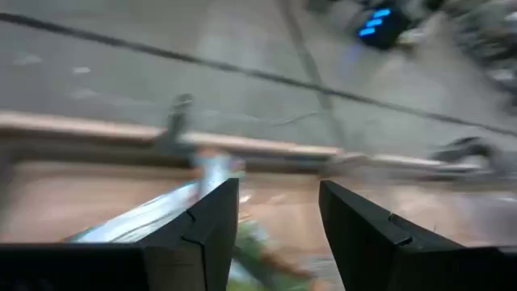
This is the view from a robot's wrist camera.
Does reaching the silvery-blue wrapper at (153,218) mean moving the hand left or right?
left
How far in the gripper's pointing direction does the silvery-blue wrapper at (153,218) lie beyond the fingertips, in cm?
7.7
